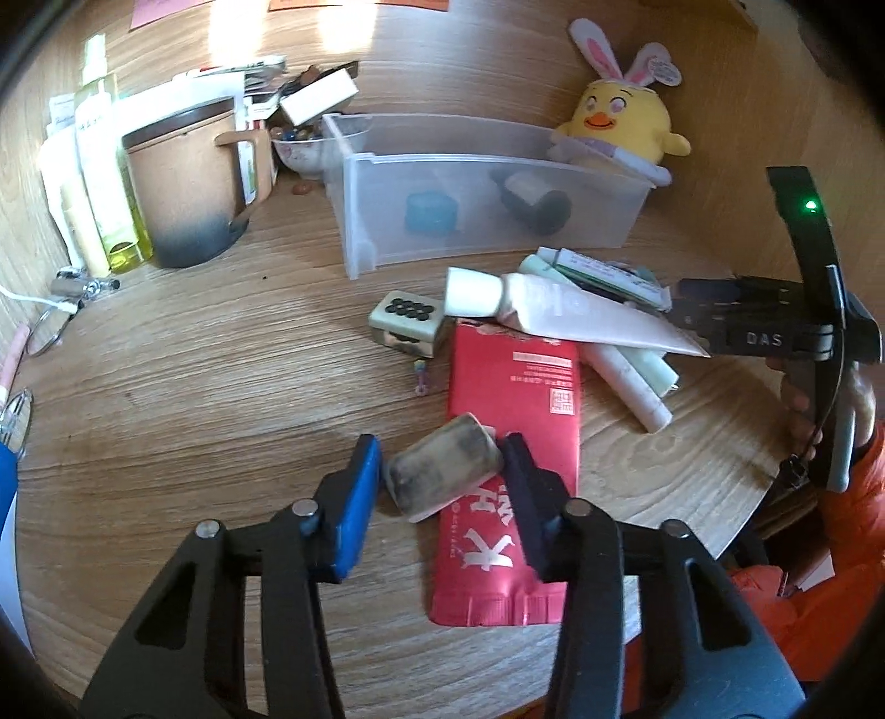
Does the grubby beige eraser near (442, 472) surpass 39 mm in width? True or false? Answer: False.
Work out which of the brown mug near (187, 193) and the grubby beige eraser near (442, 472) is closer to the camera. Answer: the grubby beige eraser
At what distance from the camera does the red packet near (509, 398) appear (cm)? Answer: It's roughly 13.0 cm from the lens.
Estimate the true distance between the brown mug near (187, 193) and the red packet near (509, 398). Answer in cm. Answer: Approximately 22.6 cm.
